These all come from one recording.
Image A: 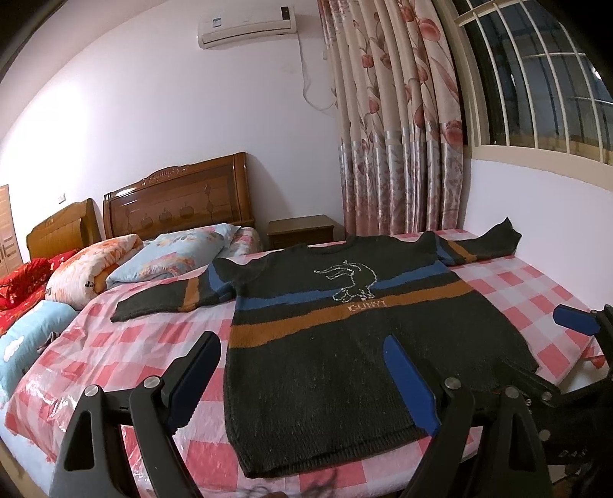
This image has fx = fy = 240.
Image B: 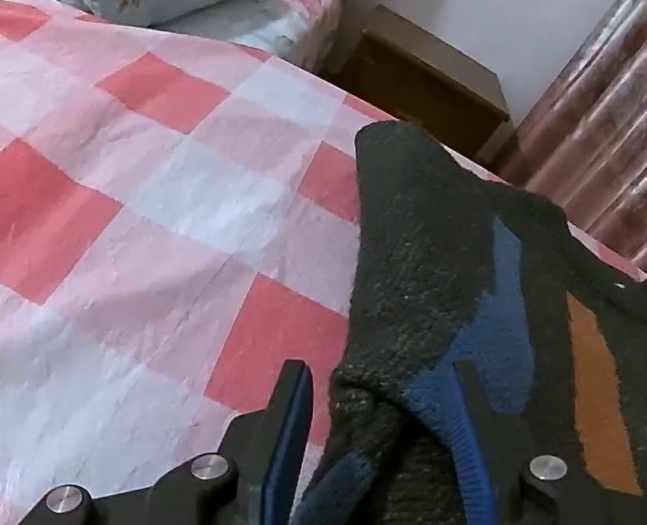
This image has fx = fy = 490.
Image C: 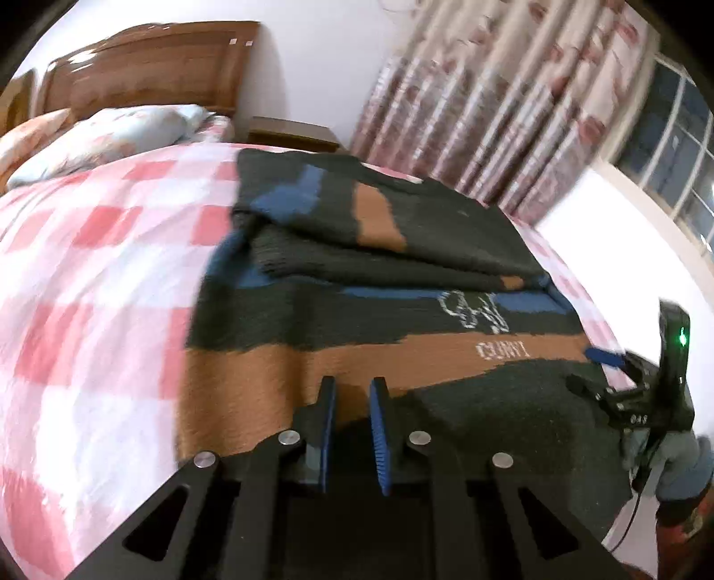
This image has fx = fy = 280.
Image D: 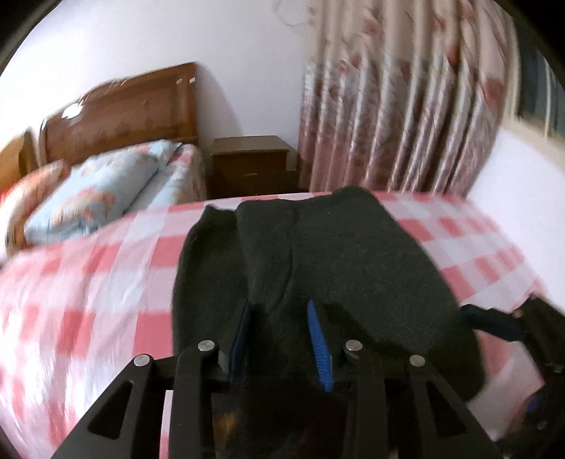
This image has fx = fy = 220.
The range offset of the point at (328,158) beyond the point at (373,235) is 95 cm.
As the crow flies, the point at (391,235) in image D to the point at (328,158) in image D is 108 cm.
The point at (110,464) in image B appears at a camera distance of 12 cm.
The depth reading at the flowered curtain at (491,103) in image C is 58 cm.
